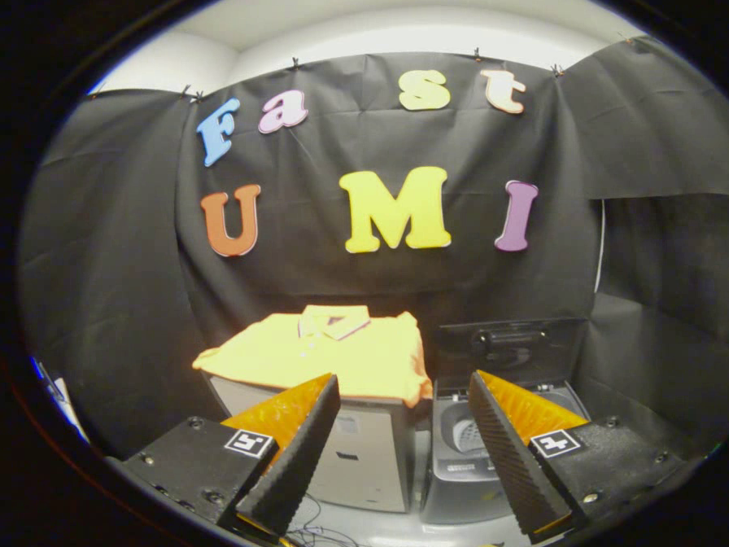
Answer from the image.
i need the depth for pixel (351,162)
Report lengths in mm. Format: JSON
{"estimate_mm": 813}
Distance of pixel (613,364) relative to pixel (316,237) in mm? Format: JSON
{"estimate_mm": 1212}
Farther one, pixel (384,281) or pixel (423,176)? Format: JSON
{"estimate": "pixel (384,281)"}
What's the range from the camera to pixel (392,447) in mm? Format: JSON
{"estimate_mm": 332}
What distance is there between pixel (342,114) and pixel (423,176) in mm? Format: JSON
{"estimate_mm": 408}
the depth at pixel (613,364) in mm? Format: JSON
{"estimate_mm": 544}
